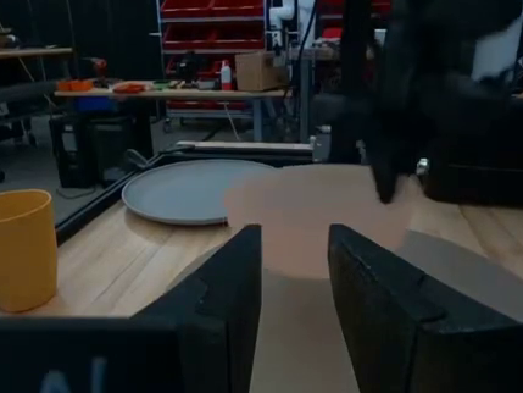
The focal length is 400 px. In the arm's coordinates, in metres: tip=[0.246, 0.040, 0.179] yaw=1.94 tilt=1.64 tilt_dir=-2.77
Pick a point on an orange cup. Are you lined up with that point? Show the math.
Orange cup: at (4, 221)
Going straight down, the gripper lands: below the image
Error right in the image ≈ -0.240 m
Error up in the image ≈ 0.217 m
Image right, in the arm's axes = (cos(yaw), sin(yaw)) = (cos(1.94), sin(1.94)) = (-0.361, 0.933)
Image up, in the arm's axes = (-sin(yaw), cos(yaw)) = (-0.933, -0.361)
Move = error right · image right + error up · image up = -0.240 · (-0.361, 0.933) + 0.217 · (-0.933, -0.361) = (-0.116, -0.302) m
Target = tip + move = (0.246, 0.040) + (-0.116, -0.302) = (0.130, -0.262) m
Length of the move = √((-0.116)² + (-0.302)²) = 0.324 m
Lined up (within 0.02 m)? 0.324 ≥ 0.02, so no
